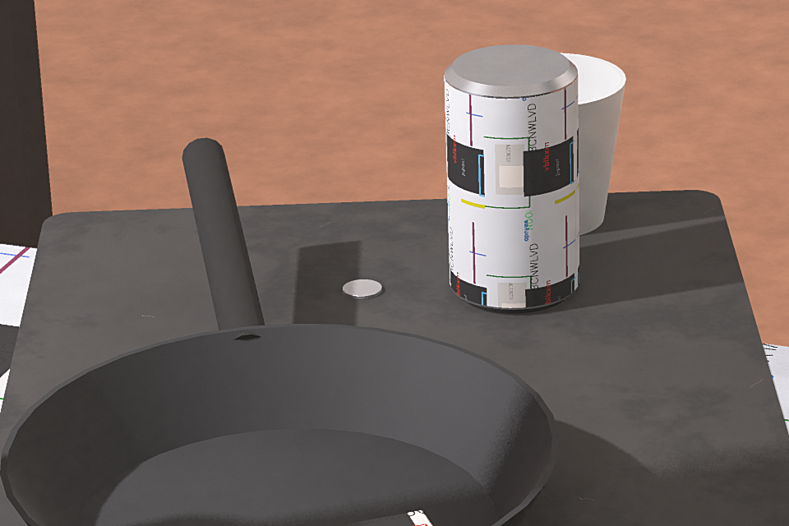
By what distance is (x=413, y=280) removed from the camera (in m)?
1.552

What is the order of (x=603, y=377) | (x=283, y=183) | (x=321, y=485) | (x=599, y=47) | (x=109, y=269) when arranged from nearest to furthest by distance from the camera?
(x=321, y=485)
(x=603, y=377)
(x=109, y=269)
(x=283, y=183)
(x=599, y=47)

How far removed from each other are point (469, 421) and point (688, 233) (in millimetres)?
278

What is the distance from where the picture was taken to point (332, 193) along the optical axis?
3.729 metres

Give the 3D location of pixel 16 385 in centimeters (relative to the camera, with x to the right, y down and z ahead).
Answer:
(-18.3, 5.9, 145.6)

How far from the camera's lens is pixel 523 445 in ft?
4.334

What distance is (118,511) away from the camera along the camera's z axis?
52.38 inches

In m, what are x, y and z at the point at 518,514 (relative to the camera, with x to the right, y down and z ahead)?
(0.051, 0.103, 1.237)

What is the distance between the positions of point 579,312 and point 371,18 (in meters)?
2.824

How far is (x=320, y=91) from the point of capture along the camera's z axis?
4049 millimetres

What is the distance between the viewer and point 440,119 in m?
3.943

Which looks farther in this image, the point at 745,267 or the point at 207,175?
the point at 745,267

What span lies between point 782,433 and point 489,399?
5.52 inches

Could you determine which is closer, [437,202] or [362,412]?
[362,412]

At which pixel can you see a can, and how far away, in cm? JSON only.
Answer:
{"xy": [513, 177], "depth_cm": 147.7}

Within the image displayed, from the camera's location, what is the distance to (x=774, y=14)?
14.004 ft

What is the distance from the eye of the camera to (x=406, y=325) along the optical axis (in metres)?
1.503

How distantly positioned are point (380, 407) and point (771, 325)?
2.003 m
